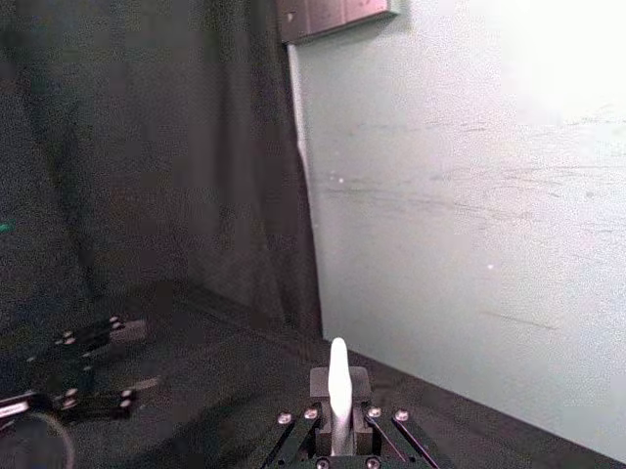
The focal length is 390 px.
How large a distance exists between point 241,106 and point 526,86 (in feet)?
1.693

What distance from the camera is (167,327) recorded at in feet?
2.056

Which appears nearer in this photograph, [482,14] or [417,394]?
[417,394]

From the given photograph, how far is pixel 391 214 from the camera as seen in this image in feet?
2.528

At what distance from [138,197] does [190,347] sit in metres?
0.330

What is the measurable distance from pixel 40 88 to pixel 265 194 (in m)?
0.444

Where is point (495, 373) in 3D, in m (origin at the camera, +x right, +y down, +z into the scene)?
(0.349, 0.265, 0.729)

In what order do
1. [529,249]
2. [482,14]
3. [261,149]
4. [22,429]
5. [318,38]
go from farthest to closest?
[261,149] > [318,38] > [529,249] > [482,14] > [22,429]

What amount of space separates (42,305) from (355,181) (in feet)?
2.072

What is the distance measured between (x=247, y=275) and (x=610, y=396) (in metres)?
0.713

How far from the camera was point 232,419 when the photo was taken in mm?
457

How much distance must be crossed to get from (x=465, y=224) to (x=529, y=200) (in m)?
0.112

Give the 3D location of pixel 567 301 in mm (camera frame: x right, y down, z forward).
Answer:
(405, 106, 606)

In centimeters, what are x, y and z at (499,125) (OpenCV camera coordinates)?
(28.9, -17.0, 59.2)

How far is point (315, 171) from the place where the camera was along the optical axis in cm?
86.7

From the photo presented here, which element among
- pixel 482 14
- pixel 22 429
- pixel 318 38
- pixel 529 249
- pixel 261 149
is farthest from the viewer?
pixel 261 149

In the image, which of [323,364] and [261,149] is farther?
[261,149]

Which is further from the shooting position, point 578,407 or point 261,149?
point 261,149

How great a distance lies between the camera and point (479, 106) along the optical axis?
0.602 meters

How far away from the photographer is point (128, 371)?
0.548 m

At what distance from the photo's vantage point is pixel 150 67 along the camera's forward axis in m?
0.700

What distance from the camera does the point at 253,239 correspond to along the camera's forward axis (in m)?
0.893

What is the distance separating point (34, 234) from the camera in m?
0.651
